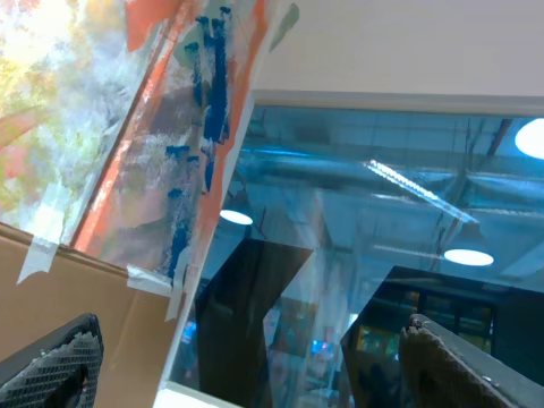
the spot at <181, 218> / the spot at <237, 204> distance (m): 0.225
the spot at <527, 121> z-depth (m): 1.006
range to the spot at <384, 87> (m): 1.093
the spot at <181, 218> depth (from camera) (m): 0.925
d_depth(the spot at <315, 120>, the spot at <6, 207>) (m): 0.668
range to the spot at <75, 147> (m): 0.596
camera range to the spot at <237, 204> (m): 1.109
